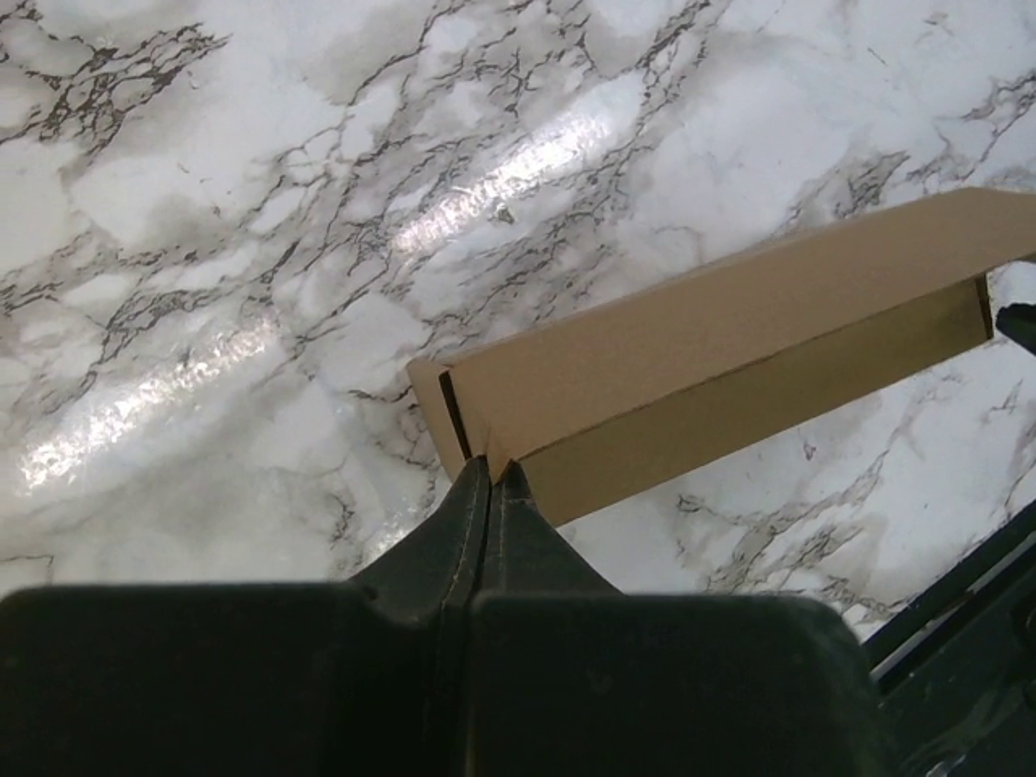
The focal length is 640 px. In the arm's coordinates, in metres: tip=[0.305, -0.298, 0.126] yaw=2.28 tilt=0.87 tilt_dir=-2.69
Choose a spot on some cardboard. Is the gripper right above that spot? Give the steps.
Cardboard: pixel (617, 397)
Where the gripper would land: (428, 433)
Error right in the image ~ 0.023 m
Error up in the image ~ 0.019 m
Image right, in the arm's axes = (cos(yaw), sin(yaw)) = (cos(2.28), sin(2.28)) = (-0.651, 0.759)
Image up, in the arm's axes = (-sin(yaw), cos(yaw)) = (-0.759, -0.651)
Move = error right * image right + error up * image up = 0.023 * (-0.651, 0.759) + 0.019 * (-0.759, -0.651) = (-0.029, 0.005) m
New position = tip + move = (0.305, -0.298) + (-0.029, 0.005) = (0.276, -0.293) m
Distance to move = sqrt((-0.029)**2 + 0.005**2) = 0.029 m
Lined up (within 0.02 m)? 0.029 >= 0.02, so no
